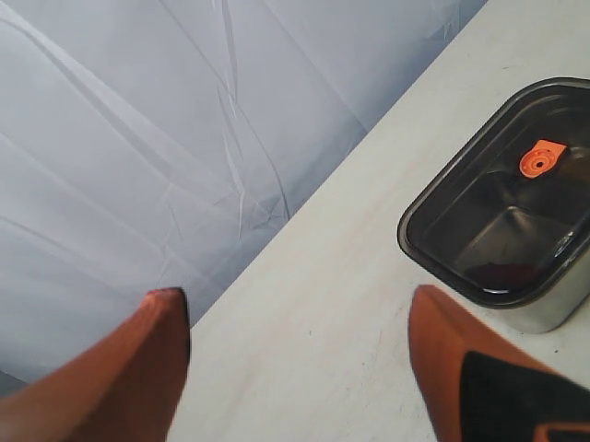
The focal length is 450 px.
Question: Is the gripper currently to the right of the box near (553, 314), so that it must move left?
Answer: nope

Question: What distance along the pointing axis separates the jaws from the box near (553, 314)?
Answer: Estimated 0.18 meters.

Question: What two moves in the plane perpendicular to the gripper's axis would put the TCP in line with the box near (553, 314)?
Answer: Move the gripper 0.18 meters to the right and 0.12 meters down.

